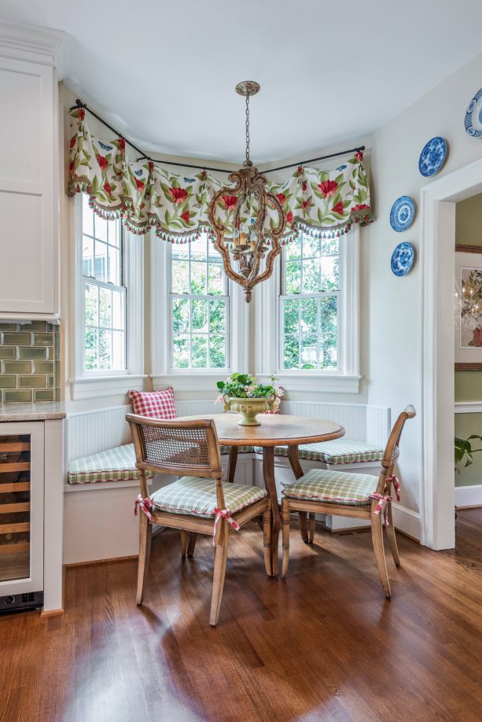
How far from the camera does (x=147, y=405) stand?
351 cm

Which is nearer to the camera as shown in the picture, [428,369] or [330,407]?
[428,369]

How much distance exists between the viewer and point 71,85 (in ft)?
9.59

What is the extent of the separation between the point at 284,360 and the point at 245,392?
138 centimetres

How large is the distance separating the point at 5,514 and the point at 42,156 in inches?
69.7

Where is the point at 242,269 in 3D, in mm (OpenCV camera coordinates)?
(9, -532, 2764)

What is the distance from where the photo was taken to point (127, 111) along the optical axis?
10.6ft

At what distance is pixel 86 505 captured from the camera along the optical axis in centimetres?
271

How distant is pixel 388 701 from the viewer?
5.27ft

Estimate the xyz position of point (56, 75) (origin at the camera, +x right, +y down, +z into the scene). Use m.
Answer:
(-0.98, -1.52, 2.54)

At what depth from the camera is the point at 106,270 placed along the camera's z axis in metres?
3.45

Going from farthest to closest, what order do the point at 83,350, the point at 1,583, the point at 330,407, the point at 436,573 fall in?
the point at 330,407 > the point at 83,350 > the point at 436,573 > the point at 1,583

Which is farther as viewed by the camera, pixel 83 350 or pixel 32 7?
pixel 83 350

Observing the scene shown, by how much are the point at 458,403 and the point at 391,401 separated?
746 mm

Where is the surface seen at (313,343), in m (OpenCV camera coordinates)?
(0.60, -0.15, 3.95)

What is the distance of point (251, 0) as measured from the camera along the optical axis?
2.22 m

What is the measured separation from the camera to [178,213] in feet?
12.2

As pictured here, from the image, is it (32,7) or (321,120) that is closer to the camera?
(32,7)

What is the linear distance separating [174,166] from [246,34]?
1529mm

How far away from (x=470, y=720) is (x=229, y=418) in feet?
6.33

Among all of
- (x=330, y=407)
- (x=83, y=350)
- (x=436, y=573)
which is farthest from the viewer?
(x=330, y=407)

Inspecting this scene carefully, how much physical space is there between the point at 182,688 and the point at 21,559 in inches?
38.3

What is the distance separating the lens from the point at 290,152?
3889 millimetres
